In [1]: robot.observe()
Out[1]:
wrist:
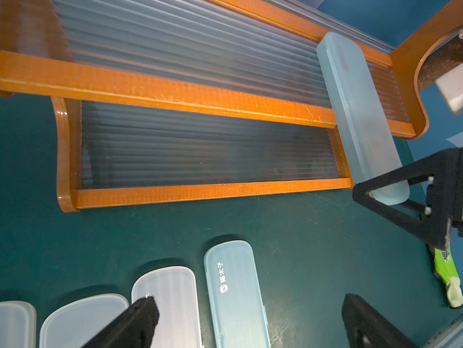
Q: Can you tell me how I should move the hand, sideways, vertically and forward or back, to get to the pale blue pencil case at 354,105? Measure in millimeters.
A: right: 120; up: 66; forward: 176
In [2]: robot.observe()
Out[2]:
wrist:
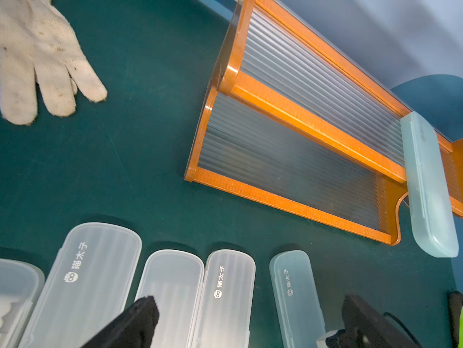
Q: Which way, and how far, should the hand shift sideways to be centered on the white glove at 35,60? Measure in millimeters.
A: left: 257
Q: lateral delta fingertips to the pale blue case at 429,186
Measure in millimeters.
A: right: 246
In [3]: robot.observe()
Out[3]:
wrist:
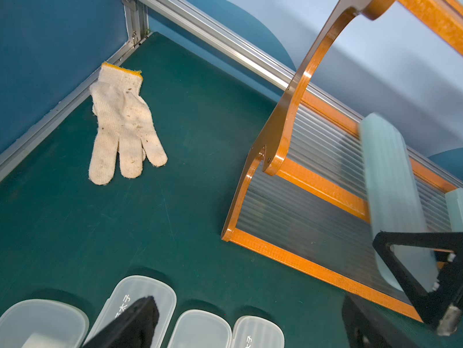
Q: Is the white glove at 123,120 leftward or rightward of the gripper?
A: left
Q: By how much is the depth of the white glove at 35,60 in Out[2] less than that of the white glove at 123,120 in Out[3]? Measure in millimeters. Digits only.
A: 76
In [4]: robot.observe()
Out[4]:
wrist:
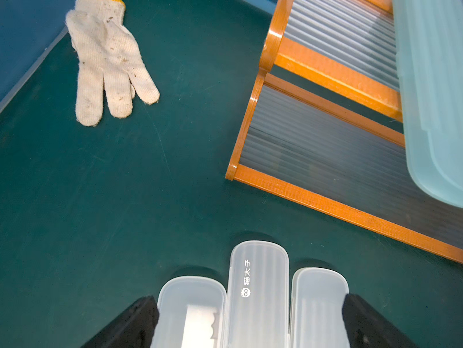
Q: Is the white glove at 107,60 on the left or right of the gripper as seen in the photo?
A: left
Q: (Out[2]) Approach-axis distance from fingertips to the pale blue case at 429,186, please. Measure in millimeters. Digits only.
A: 175
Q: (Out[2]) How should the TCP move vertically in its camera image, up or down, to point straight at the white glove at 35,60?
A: up
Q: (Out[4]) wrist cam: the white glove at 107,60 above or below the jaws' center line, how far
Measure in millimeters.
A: up: 114
